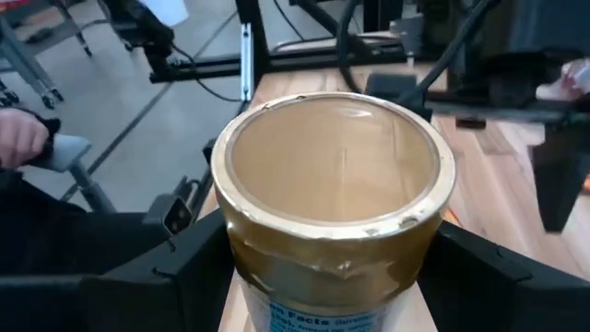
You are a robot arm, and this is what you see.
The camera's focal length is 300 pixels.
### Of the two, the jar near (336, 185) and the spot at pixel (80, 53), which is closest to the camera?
The jar near (336, 185).

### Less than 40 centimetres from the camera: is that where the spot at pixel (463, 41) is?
Yes.

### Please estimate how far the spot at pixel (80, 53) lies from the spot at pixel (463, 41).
Around 471.9 centimetres.

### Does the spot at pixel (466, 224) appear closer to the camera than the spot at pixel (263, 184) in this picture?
No.

